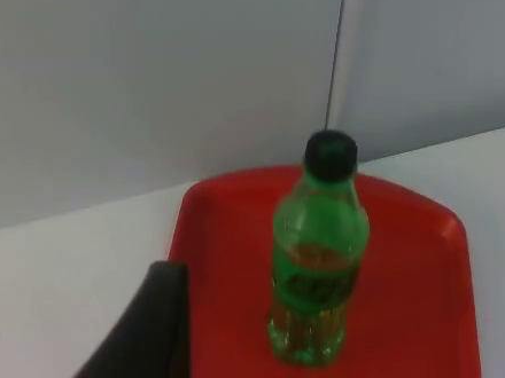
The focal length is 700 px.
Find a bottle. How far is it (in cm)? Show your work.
Position in the image: (320, 220)
Opposite edges: (273, 245), (362, 250)
Size in the image = sqrt((362 - 273)^2 + (250 - 245)^2) = 89 px
Actual size: about 5.6 cm
Distance from the camera = focal length * actual size / size in the image = 700 * 5.6 / 89 = 44.0 cm
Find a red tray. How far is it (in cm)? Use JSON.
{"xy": [412, 308], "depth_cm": 58.7}
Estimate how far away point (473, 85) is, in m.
0.718
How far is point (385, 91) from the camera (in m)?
0.682
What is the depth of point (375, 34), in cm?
62.3
